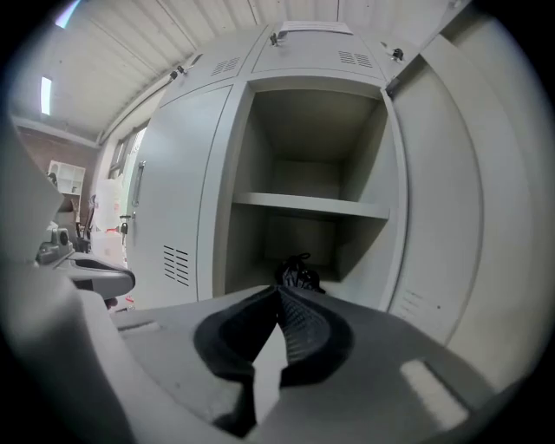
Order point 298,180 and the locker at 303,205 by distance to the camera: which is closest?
The locker at 303,205, I think.
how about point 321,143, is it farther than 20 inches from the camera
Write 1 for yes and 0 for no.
0
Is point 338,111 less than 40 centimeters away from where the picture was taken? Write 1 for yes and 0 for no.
1
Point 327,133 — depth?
Looks like 32 centimeters.
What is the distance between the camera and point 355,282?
The camera is 27 centimeters from point 355,282.
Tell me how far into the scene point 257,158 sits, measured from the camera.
Roughly 33 centimeters.
